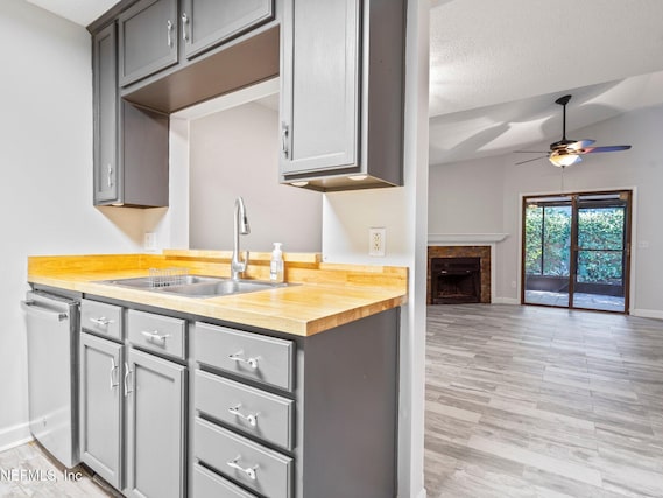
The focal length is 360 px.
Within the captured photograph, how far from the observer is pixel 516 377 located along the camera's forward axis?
10.0ft

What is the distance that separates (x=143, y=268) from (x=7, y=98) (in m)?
1.16

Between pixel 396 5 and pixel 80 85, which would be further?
pixel 80 85

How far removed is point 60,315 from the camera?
1.64 meters

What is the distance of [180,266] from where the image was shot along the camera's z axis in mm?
2265

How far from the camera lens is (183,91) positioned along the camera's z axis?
1966mm

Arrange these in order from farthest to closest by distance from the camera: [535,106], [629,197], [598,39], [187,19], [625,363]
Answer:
[629,197] → [535,106] → [625,363] → [598,39] → [187,19]

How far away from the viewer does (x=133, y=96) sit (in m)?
2.01

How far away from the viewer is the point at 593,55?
106 inches

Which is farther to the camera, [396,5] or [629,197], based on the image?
[629,197]

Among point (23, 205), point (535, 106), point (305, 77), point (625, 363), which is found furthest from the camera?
point (535, 106)

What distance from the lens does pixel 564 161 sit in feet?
16.0

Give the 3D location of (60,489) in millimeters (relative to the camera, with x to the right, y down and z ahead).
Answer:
(-1219, 1077, 1609)

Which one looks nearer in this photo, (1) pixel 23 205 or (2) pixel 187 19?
(2) pixel 187 19

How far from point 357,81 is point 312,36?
0.26m

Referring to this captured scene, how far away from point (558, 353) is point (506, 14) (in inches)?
125

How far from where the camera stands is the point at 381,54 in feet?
4.03

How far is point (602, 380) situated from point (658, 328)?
9.55 ft

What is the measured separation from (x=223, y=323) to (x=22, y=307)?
153cm

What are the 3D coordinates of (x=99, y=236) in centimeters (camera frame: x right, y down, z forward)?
(-149, -8, 230)

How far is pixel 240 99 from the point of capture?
212 cm

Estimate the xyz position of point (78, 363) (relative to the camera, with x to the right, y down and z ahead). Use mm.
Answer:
(-1153, 520, 1634)

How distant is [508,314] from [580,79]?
373 cm
